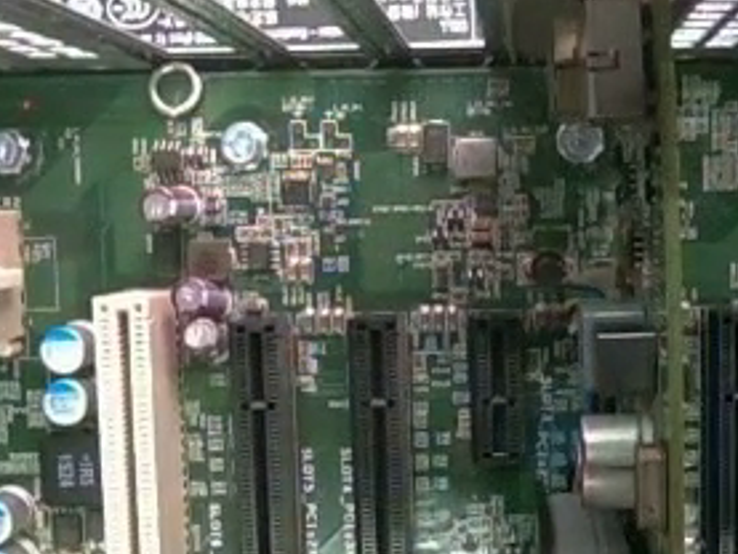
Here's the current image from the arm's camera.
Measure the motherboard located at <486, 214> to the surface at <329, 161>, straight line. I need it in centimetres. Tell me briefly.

About 2.9 cm, straight-line.

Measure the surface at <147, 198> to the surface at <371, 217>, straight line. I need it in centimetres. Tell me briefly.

About 3.7 cm, straight-line.

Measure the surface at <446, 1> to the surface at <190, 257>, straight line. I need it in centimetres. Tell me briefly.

About 7.4 cm, straight-line.

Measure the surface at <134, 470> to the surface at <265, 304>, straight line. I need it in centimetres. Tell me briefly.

About 3.5 cm, straight-line.

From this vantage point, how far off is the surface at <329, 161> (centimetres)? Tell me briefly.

Maybe 18.6 cm.

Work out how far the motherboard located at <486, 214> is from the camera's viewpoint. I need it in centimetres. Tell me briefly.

It's roughly 18.3 cm from the lens.

